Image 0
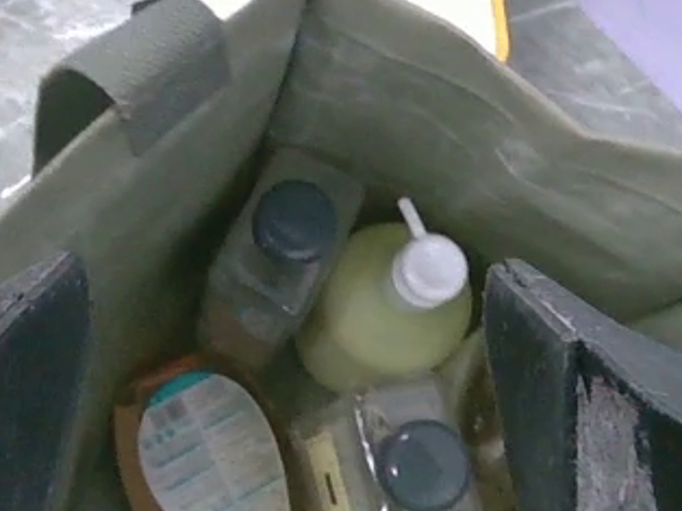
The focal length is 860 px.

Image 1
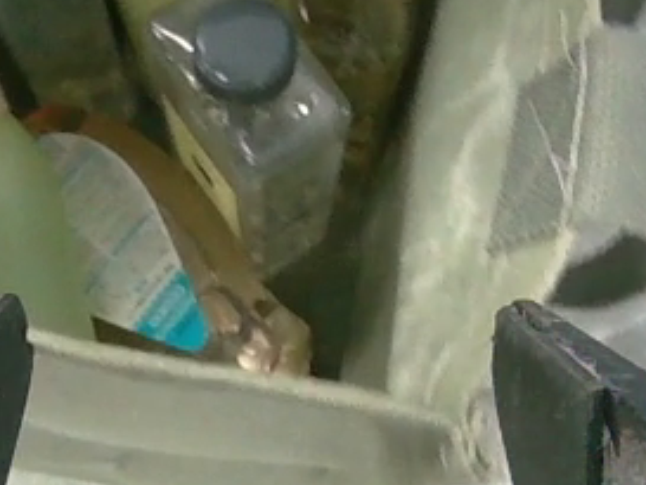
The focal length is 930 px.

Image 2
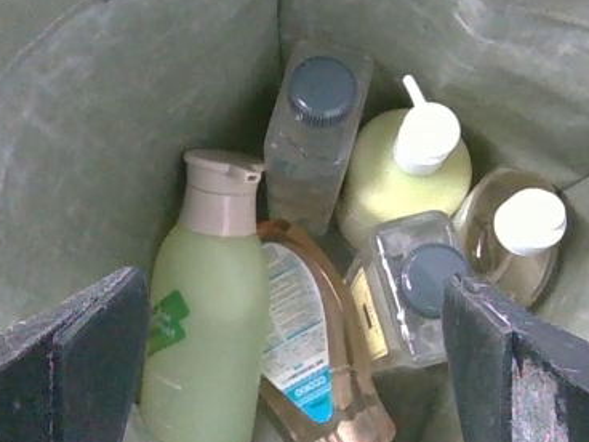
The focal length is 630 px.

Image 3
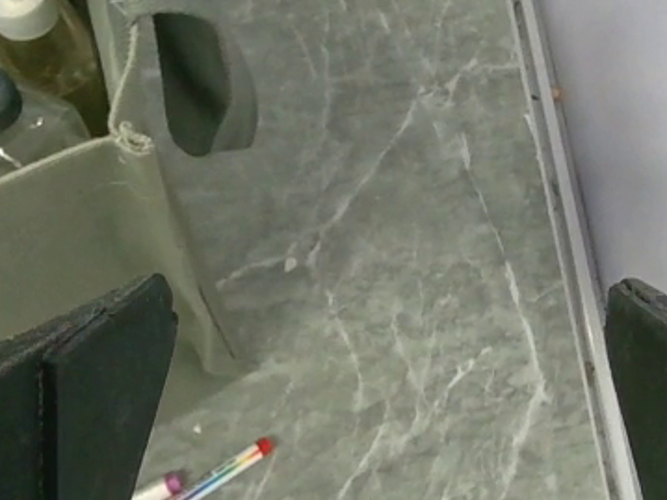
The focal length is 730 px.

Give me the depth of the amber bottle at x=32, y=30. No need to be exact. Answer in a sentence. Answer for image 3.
The amber bottle at x=32, y=30 is at a depth of 38 cm.
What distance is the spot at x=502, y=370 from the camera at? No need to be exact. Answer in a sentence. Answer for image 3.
The spot at x=502, y=370 sits 50 cm from the camera.
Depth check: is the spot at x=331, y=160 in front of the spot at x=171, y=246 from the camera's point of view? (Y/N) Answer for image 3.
N
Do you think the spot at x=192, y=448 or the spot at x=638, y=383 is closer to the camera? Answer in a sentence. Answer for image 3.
Between the spot at x=192, y=448 and the spot at x=638, y=383, the one that comes first in depth is the spot at x=638, y=383.
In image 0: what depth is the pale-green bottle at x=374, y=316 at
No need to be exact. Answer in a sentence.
The distance between the lens and the pale-green bottle at x=374, y=316 is 41 cm.
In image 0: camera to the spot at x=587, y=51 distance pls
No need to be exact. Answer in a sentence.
The depth of the spot at x=587, y=51 is 63 cm.
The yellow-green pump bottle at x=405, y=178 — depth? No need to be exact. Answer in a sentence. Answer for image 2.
Measured from the camera, the yellow-green pump bottle at x=405, y=178 is 36 cm away.
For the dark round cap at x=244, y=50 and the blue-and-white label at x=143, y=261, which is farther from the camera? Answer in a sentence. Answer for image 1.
Depth comparison of the dark round cap at x=244, y=50 and the blue-and-white label at x=143, y=261: the farther is the blue-and-white label.
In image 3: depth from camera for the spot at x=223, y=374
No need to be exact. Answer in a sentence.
Seen from the camera, the spot at x=223, y=374 lies at a depth of 48 cm.
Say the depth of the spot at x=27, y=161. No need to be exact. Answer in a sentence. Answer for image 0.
The spot at x=27, y=161 has a depth from the camera of 52 cm.
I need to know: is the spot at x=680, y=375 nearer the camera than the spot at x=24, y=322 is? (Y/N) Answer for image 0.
Y
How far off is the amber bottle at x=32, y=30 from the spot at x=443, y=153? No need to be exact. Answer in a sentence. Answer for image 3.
The direct distance between the spot at x=443, y=153 and the amber bottle at x=32, y=30 works out to 30 cm.
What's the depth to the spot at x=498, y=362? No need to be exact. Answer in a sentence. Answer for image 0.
The spot at x=498, y=362 is at a depth of 14 cm.
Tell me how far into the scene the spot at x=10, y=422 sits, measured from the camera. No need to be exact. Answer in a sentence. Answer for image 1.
From where the picture was taken, the spot at x=10, y=422 is about 14 cm away.
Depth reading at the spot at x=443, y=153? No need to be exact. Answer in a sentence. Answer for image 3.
In camera coordinates, the spot at x=443, y=153 has a depth of 56 cm.
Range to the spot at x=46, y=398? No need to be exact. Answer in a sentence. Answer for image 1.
The distance from the camera to the spot at x=46, y=398 is 20 cm.
